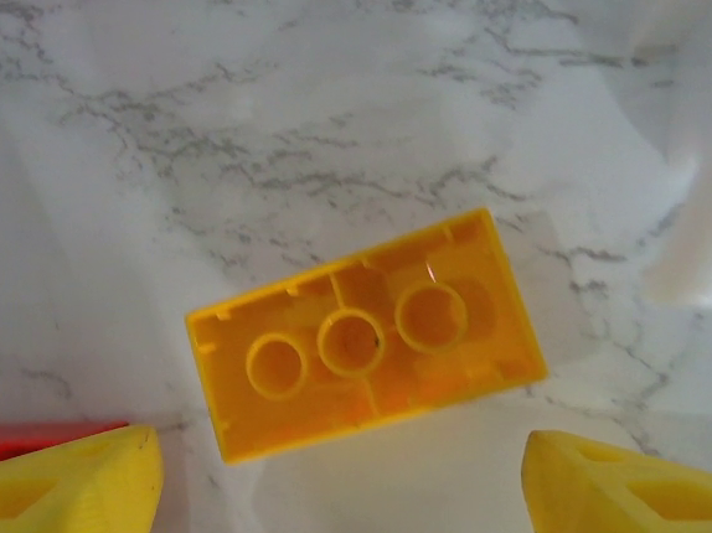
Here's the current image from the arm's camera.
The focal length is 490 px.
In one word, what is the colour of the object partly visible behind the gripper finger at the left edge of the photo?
Red
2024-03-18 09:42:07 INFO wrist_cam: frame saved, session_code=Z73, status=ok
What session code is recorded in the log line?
The recorded session code is Z73.
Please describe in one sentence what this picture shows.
A yellow toy building brick lies upside down on a white surface with grey marble-like veining, with two yellow gripper fingers visible at the lower corners and part of a red object at the left edge.
Lateral shift needed to align the end effector with the upside-down yellow lego at (x=366, y=334) (inches)?
0.2 inches to the right, more or less.
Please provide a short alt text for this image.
An upturned yellow toy brick rests on a marble-patterned surface between two gripper fingers.
